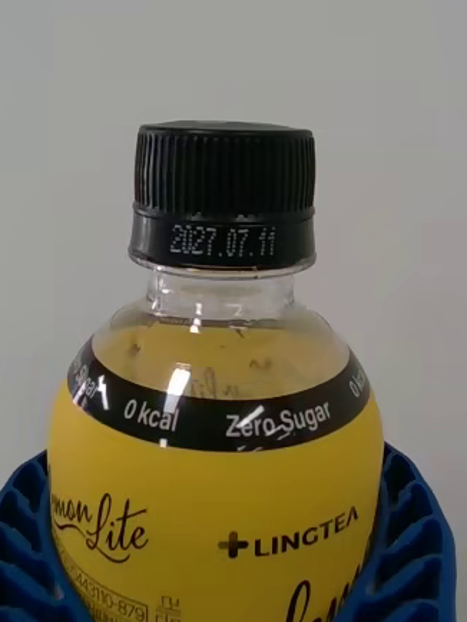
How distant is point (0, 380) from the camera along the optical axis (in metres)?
0.40

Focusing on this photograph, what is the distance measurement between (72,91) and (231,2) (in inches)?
4.36

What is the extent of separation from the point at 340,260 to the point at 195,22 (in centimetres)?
14.0

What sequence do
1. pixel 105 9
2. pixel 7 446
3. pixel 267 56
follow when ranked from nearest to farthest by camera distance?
pixel 267 56
pixel 105 9
pixel 7 446

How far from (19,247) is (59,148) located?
74 mm

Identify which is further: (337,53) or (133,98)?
(133,98)

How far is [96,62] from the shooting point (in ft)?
1.00

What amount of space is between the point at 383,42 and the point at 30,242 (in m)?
0.24

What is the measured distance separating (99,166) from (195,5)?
0.341ft

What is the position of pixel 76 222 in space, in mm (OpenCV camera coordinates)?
(-95, -54, 336)

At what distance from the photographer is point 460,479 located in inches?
10.46

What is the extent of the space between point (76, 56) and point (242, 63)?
0.357 feet

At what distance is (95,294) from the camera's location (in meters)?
0.34

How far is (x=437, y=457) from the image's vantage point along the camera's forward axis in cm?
26.9

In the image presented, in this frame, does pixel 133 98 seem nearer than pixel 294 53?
No

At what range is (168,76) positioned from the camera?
0.29m

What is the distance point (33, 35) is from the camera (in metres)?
0.32

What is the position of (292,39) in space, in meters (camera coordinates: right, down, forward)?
(0.028, -0.127, 0.254)

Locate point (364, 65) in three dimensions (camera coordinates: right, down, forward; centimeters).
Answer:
(5.9, -11.1, 24.8)

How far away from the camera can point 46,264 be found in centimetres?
35.4

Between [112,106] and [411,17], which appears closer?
[411,17]

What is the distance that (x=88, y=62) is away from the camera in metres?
0.31

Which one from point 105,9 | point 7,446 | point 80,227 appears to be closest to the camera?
point 105,9
